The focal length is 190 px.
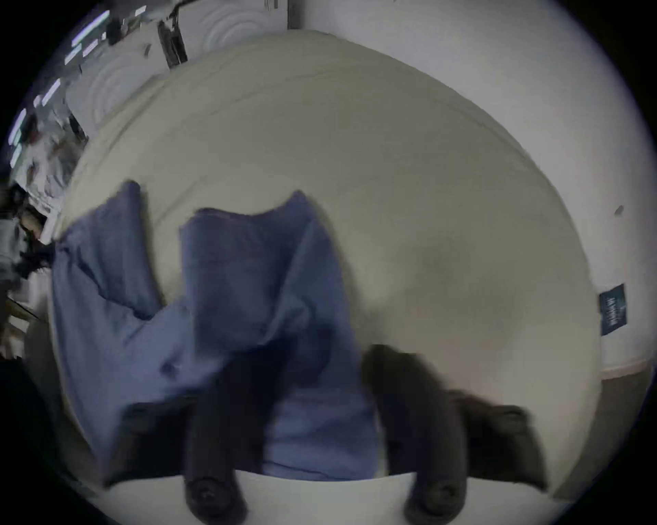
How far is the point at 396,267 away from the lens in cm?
13.1

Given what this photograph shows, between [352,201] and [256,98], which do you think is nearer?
[352,201]

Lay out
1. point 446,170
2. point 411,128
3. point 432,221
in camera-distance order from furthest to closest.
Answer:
point 411,128 > point 446,170 > point 432,221

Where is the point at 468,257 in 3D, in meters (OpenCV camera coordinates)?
(0.118, -0.004, 0.136)

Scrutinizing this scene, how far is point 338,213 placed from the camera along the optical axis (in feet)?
0.461

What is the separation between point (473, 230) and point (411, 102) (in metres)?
0.234

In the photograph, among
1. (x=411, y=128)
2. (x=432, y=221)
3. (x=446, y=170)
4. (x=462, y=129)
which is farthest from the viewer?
(x=462, y=129)

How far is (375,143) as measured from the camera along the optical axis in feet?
0.557

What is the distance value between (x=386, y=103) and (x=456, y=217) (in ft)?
0.640

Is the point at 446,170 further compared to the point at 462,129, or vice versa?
the point at 462,129

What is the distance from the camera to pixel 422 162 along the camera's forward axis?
16.7 cm

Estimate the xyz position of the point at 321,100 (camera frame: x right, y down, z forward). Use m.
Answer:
(-0.009, -0.209, 0.193)

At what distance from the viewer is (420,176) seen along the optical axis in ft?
0.523

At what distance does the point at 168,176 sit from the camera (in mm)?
151

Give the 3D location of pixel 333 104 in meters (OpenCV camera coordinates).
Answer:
(0.007, -0.199, 0.191)

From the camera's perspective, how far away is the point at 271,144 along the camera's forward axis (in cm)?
16.1

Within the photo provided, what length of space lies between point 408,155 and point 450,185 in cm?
5.3

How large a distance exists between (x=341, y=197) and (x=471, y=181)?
157 mm

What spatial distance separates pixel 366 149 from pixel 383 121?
70mm

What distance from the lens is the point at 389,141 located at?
0.567ft

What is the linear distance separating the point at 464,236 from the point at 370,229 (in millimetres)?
89

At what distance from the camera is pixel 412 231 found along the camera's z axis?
140 millimetres
